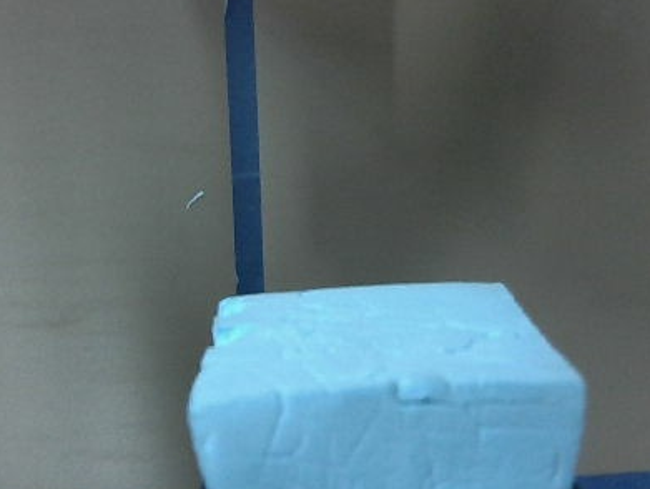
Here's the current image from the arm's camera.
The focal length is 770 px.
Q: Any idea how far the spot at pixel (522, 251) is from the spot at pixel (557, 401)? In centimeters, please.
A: 16.2 cm.
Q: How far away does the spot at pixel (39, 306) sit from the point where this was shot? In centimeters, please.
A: 26.9 cm.
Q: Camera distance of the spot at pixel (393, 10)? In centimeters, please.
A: 25.6 cm.
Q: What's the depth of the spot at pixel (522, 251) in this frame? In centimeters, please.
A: 27.5 cm.
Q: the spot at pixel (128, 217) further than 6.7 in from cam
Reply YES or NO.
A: YES.
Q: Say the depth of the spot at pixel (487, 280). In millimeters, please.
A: 277 mm.
